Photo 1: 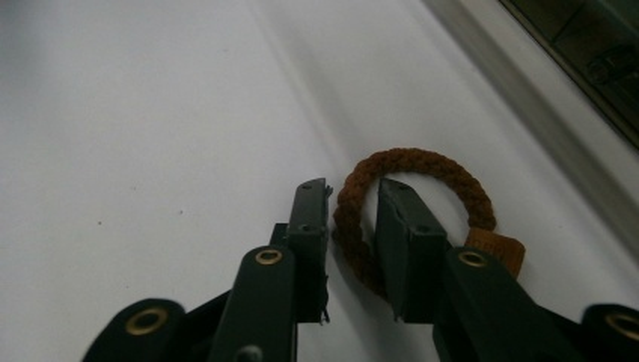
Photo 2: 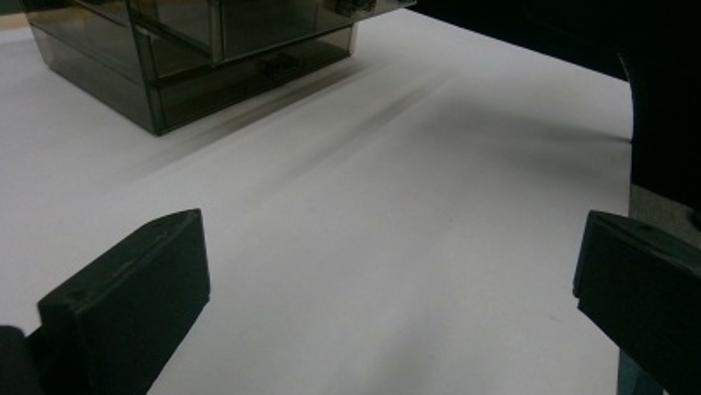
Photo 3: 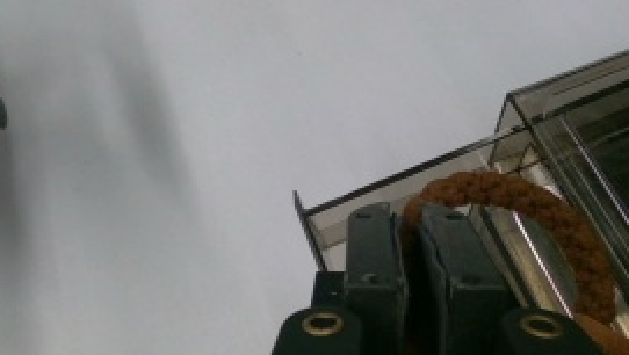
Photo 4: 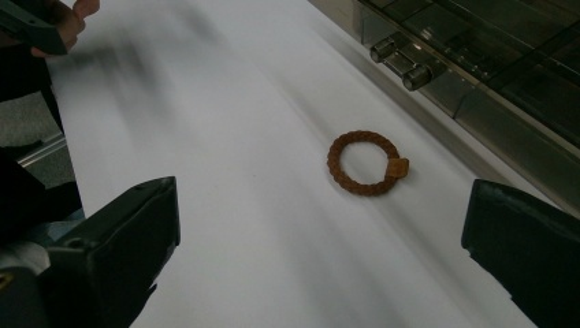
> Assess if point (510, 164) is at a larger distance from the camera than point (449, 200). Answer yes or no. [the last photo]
No
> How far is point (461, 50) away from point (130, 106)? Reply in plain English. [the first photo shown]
About 142 mm, straight-line.
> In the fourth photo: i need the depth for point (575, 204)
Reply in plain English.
It's about 115 mm away.
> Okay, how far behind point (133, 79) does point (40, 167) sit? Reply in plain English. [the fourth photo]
Looks like 897 mm.
